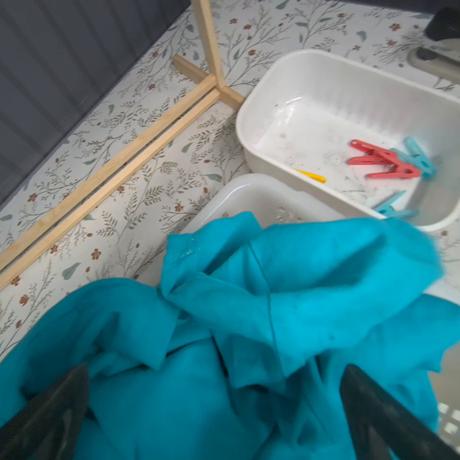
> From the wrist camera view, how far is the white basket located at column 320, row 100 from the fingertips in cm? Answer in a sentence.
It measures 38.9 centimetres.
